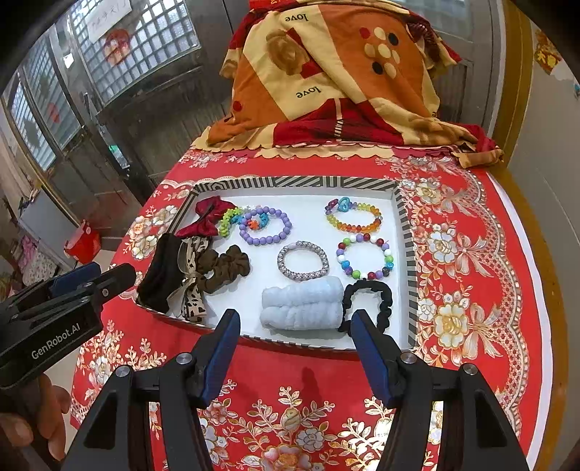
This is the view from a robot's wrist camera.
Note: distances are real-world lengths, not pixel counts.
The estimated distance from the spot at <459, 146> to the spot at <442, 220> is 0.259 m.
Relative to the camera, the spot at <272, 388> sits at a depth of 0.200 m.
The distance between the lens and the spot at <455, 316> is 0.201 m.
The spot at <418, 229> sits 0.274 m from the camera.
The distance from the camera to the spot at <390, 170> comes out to 0.349 m.
